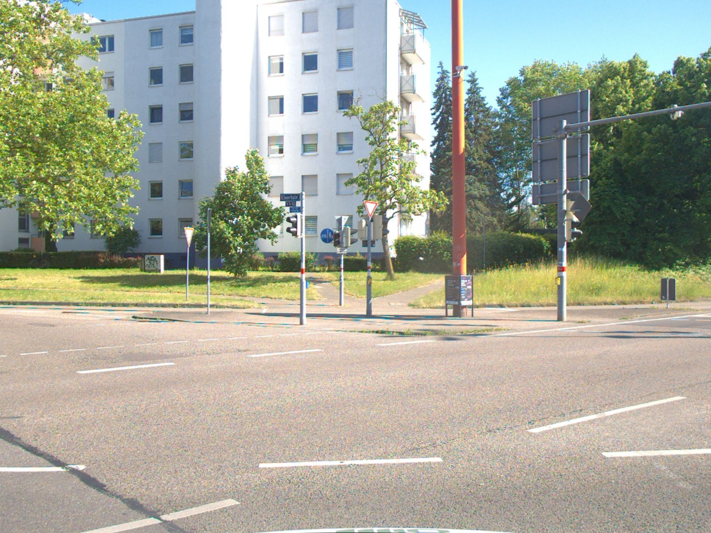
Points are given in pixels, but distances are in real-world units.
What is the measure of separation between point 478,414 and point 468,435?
3.41ft

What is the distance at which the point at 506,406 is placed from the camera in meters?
8.09

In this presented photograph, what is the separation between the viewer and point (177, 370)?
11.3 m

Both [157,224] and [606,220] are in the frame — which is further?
[157,224]

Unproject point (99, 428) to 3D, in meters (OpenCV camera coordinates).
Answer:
(-2.60, 1.57, 7.30)

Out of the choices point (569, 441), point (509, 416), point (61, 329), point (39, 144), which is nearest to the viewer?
point (569, 441)

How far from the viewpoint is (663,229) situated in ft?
133

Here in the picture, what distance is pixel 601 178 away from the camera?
41299mm

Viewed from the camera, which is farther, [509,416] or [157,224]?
[157,224]

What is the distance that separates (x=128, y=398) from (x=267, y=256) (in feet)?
141

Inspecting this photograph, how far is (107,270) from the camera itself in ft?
165

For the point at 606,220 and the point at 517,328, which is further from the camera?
the point at 606,220

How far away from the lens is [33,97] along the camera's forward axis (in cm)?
3140

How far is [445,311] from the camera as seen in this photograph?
2648 cm

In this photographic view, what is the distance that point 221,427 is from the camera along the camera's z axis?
718 cm

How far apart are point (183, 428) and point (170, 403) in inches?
54.1

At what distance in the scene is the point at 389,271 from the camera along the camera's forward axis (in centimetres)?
3809

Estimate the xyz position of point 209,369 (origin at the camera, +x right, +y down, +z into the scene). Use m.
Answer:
(-2.30, 1.55, 11.33)

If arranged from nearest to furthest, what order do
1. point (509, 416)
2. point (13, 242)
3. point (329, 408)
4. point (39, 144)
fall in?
1. point (509, 416)
2. point (329, 408)
3. point (39, 144)
4. point (13, 242)

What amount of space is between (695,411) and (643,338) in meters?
8.35

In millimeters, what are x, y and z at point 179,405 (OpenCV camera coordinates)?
(-2070, 1560, 8437)

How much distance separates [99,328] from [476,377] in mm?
11401

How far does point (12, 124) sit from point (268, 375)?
1051 inches
